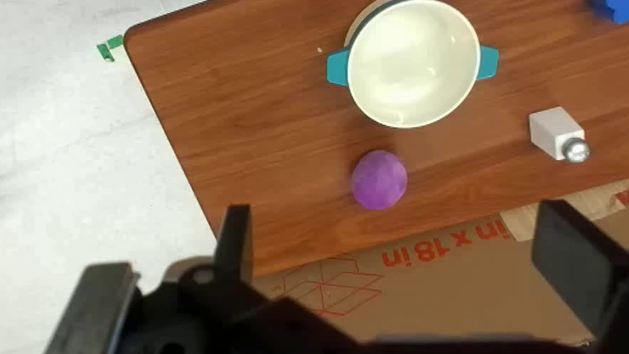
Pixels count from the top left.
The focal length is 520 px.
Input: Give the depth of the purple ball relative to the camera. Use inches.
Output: It's roughly 23 inches from the lens.
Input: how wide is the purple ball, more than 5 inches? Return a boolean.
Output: False
